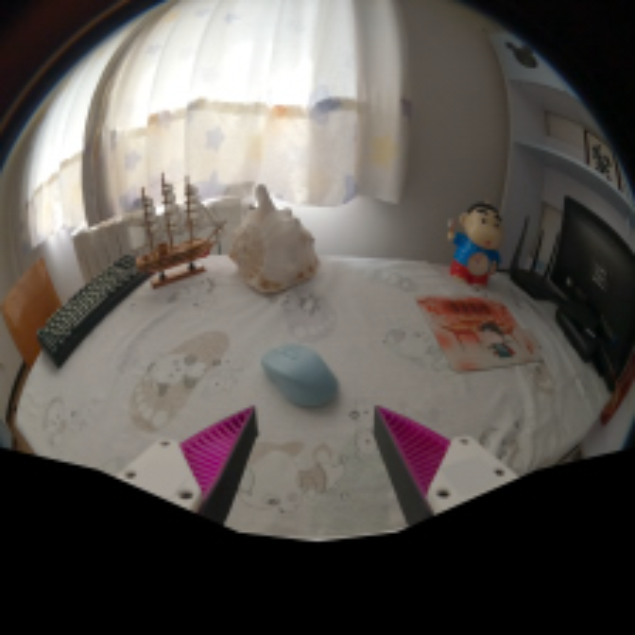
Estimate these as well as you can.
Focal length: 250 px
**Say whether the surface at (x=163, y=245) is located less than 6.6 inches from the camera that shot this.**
nope

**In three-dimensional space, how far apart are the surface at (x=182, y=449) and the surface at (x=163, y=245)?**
18.1 inches

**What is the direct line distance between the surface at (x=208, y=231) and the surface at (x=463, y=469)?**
22.3 inches

